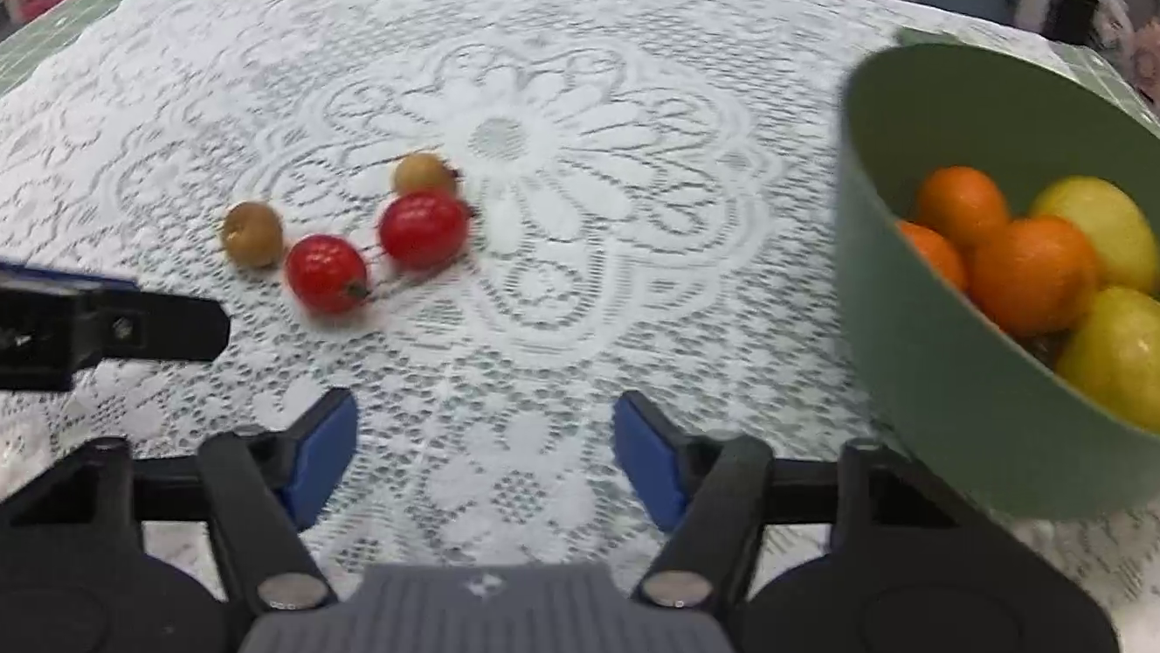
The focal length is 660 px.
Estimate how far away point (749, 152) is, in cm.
29.8
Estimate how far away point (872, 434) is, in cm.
18.2
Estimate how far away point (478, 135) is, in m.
0.319
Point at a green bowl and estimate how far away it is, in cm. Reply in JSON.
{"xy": [969, 401], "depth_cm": 12.3}
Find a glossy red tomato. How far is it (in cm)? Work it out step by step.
Position in the image: (328, 275)
Edges: (285, 274), (368, 274)
Size in the image = 368 - 285 = 83 px
True size ≈ 3.0 cm
Depth = focal length × true size / size in the image = 660 × 3.0 / 83 = 23.9 cm
